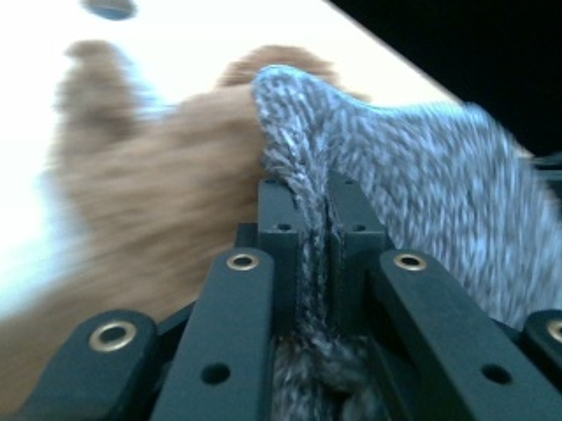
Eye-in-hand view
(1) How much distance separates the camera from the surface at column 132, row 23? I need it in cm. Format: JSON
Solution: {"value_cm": 32.2}
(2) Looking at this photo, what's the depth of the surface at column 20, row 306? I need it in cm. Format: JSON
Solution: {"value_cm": 17.3}
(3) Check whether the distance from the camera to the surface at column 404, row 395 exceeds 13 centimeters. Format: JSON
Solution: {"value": false}
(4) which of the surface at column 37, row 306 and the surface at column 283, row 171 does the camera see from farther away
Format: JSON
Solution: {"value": "surface at column 37, row 306"}
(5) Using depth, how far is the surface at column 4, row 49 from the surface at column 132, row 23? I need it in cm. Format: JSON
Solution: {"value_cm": 10.1}
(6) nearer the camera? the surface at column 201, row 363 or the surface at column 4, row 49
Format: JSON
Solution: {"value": "surface at column 201, row 363"}
